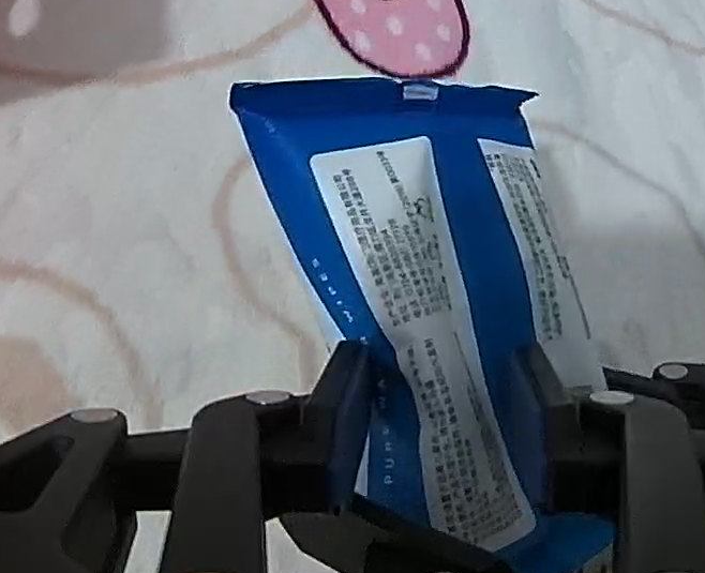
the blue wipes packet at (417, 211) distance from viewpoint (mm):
161
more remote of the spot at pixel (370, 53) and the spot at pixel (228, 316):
spot at pixel (370, 53)
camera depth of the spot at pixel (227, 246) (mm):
254
